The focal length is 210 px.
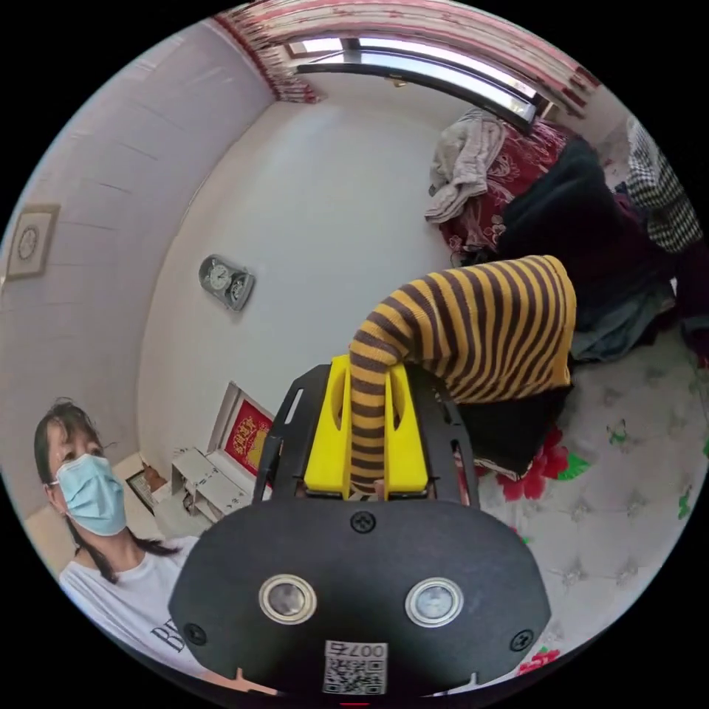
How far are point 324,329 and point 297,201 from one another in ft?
3.29

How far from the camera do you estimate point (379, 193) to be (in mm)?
1118

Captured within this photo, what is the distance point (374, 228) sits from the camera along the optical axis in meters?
1.18

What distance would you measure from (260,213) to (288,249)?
0.46 m

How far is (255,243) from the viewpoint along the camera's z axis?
136.6 cm

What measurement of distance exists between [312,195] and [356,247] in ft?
1.84

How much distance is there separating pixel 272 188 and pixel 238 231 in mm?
451

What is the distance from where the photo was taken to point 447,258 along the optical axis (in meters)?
1.12

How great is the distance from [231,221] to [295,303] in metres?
1.04

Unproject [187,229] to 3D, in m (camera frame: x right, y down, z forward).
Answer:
(-1.750, -1.368, 1.471)

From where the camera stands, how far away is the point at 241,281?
1.43 meters

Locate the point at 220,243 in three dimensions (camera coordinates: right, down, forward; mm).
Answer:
(-1194, -1034, 1429)

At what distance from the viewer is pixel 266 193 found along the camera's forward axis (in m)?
1.26

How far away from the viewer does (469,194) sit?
68.8 cm

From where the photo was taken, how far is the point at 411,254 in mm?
1167

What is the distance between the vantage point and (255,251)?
1.38 meters

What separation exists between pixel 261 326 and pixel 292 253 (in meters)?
0.59

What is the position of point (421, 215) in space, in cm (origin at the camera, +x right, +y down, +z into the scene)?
(41.5, -92.8, 110.0)
